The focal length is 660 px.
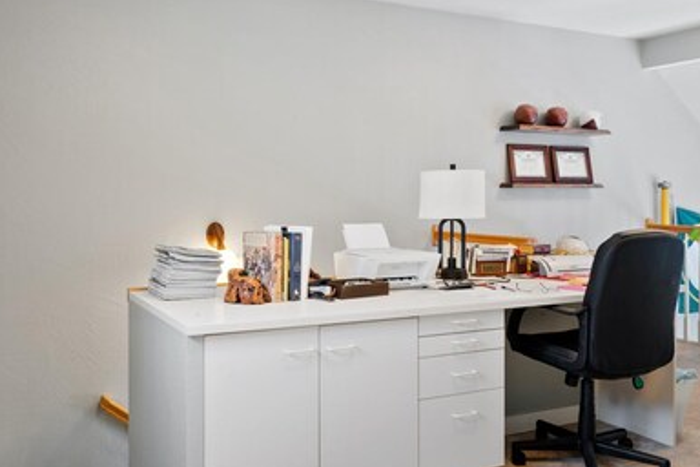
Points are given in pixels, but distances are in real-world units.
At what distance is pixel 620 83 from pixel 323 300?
3.97 metres

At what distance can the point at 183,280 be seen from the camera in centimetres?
255

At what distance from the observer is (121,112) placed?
11.4ft

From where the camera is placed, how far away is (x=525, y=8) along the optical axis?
4.56 meters

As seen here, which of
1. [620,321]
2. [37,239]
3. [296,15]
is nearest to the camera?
[620,321]

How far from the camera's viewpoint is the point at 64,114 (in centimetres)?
332

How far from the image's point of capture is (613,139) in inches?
216

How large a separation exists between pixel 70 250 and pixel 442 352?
199 cm

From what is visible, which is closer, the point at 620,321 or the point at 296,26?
the point at 620,321

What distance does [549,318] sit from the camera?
339 centimetres

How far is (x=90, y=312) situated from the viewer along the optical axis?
3.42m

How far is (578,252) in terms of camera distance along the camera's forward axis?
397 cm

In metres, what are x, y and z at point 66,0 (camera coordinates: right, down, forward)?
(-1.48, -1.21, 3.31)

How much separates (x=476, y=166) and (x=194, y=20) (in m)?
2.23

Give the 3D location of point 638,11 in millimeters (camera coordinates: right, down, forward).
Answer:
(2004, -1549, 4699)

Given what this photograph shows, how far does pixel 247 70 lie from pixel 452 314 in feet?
6.68

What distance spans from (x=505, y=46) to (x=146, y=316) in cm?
348

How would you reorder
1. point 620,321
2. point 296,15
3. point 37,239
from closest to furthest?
point 620,321 < point 37,239 < point 296,15

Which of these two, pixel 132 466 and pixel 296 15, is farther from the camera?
pixel 296 15

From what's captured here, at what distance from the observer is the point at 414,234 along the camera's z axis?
4.47 metres

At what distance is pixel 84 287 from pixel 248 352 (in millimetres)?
1596

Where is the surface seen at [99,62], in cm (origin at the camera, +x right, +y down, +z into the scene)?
(-133, -91, 340)

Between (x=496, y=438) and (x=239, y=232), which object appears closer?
(x=496, y=438)
